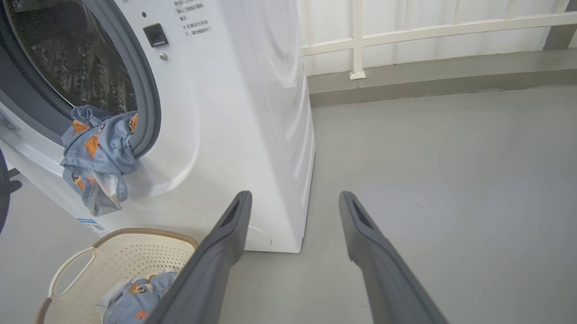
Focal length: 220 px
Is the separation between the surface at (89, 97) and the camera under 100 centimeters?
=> yes
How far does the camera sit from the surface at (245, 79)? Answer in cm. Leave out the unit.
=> 23.9
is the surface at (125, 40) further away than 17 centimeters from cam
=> yes
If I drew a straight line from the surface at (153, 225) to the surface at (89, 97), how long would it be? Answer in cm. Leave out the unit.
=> 34.6
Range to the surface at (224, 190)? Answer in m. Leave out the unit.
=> 0.364
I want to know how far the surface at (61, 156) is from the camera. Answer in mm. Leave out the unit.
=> 411
